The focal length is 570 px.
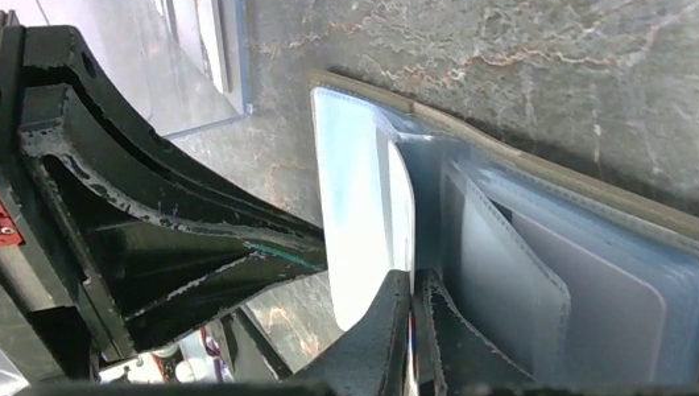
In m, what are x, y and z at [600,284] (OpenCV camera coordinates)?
(0.049, 0.017, 0.105)

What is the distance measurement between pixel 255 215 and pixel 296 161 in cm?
4.7

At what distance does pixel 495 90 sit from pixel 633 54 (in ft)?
0.117

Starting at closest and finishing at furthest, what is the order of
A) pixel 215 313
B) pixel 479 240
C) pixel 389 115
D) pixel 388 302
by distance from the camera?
pixel 388 302, pixel 479 240, pixel 389 115, pixel 215 313

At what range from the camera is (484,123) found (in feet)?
0.420

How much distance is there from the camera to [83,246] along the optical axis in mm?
162

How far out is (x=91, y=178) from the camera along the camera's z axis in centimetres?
14.8

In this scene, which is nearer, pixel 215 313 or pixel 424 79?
pixel 424 79

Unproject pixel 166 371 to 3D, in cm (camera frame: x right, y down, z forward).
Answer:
(-28.0, 27.1, 91.7)

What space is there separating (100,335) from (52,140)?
3.11 inches

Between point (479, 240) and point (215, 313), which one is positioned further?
point (215, 313)

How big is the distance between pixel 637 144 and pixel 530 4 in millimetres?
34

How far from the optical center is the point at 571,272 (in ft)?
0.365

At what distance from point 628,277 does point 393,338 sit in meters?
0.045

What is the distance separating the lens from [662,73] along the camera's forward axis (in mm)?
86

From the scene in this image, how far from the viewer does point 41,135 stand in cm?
13.8

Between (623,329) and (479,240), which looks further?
(479,240)

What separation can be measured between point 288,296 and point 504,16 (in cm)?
23.4

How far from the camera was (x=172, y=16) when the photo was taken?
1.079 ft

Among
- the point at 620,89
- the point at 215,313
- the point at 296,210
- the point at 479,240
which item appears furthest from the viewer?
the point at 296,210

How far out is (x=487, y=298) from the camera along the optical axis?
13.8 centimetres

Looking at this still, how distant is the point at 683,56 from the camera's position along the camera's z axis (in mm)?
82

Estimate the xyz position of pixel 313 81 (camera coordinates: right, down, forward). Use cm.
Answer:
(-1.2, -4.1, 20.3)
